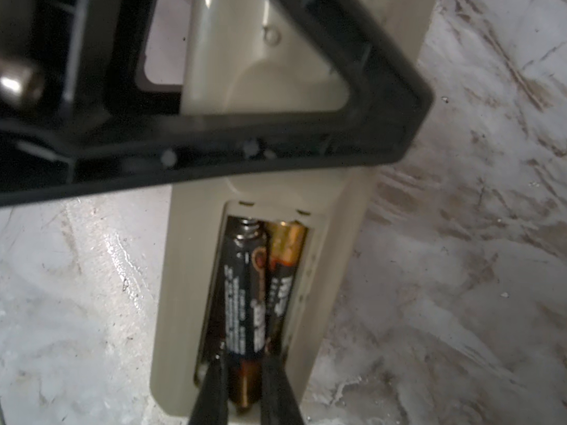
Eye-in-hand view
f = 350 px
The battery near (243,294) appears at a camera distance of 8.8 centimetres.
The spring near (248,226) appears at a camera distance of 8.5 centimetres.
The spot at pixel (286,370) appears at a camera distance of 10.5 centimetres.
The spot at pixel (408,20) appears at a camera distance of 6.9 centimetres.
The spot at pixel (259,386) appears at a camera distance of 9.8 centimetres.
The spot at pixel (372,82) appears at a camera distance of 6.4 centimetres.
